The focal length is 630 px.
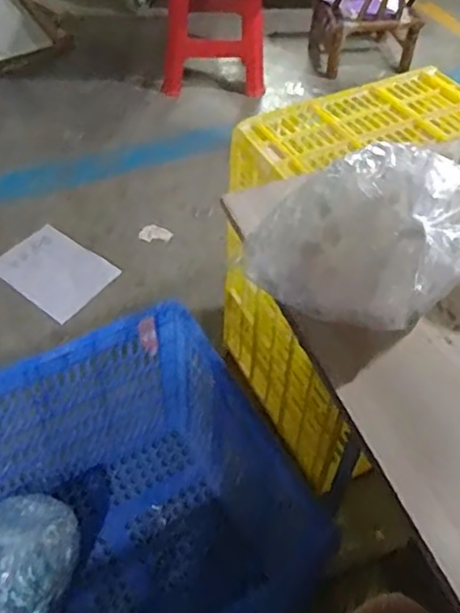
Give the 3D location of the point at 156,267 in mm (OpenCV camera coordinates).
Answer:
(-184, -99, 1575)

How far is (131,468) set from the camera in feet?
4.067

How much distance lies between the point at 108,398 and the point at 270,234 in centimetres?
62.0

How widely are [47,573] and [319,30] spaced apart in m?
1.828

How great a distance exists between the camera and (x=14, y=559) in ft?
3.281

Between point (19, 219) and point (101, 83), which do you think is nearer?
point (19, 219)

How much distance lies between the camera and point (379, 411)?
0.581 m

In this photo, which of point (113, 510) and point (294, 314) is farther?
point (113, 510)

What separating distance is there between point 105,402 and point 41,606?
31.7 cm

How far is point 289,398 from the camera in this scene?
1.209 m

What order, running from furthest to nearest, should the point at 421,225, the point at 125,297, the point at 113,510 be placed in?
the point at 125,297
the point at 113,510
the point at 421,225

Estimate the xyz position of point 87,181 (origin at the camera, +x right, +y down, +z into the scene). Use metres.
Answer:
(-0.392, -0.343, 1.697)

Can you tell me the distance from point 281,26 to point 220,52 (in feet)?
1.563

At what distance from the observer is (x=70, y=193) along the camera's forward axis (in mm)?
1671

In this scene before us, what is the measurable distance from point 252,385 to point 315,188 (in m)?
0.824

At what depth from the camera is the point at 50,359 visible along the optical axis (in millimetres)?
988

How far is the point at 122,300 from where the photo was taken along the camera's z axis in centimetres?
151.5

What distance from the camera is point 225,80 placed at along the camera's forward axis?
6.722 ft

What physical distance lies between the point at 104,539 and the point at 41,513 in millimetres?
184

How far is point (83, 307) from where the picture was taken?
4.860 feet

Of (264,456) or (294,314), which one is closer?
(294,314)

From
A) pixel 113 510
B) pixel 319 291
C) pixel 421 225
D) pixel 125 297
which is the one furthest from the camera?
pixel 125 297

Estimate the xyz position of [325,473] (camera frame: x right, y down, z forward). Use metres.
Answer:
(0.171, 0.294, 1.176)
